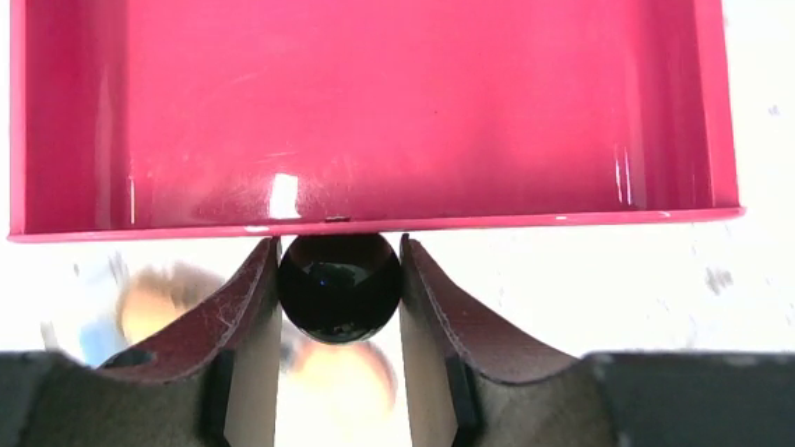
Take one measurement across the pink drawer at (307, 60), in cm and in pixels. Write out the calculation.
Actual size ≈ 16.0 cm
Edges: (12, 69), (724, 48)
Apparent size = sqrt((724 - 12)^2 + (69 - 48)^2) = 712 px
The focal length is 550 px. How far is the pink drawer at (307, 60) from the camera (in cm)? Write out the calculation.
Distance = focal length * actual size / apparent size = 550 * 16.0 / 712 = 12.4 cm
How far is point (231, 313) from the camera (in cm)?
9.4
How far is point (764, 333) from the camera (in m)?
0.24
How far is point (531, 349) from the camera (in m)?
0.08
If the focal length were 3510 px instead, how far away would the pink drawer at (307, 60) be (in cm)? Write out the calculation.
Distance = focal length * actual size / apparent size = 3510 * 16.0 / 712 = 78.9 cm
